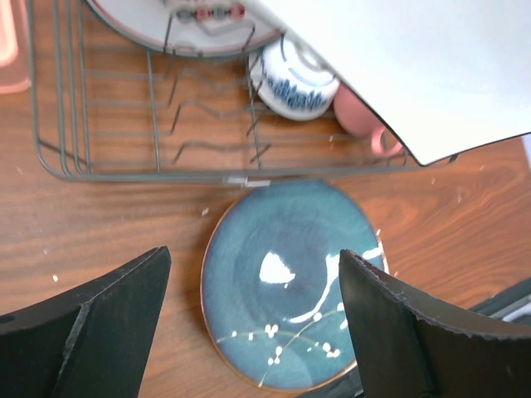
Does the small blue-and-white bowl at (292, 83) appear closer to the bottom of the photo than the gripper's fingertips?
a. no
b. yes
a. no
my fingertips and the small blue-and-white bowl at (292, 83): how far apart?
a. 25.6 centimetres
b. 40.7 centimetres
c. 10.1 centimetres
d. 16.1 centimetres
a. 25.6 centimetres
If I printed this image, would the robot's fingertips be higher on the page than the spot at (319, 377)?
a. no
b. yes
b. yes
